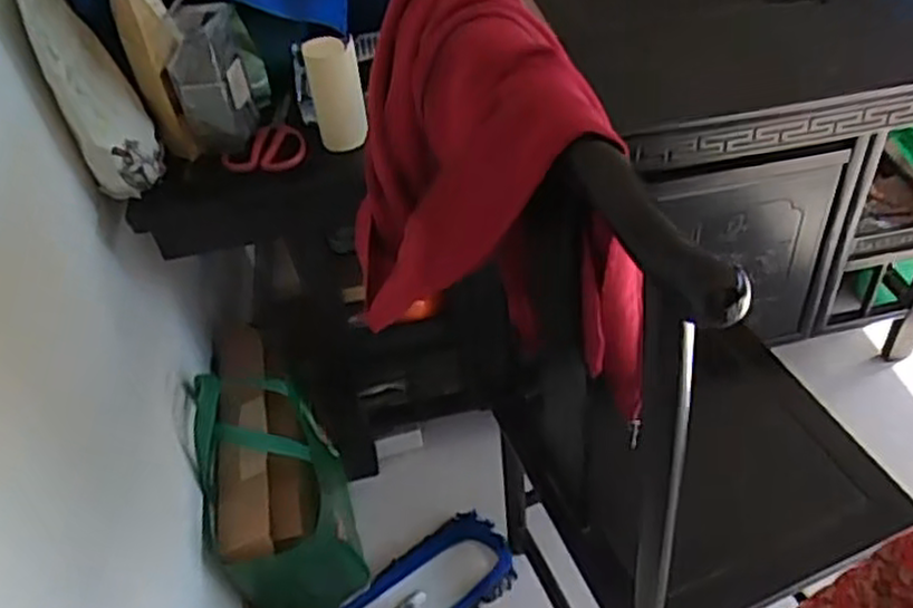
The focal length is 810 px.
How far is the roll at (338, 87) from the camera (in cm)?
101.0
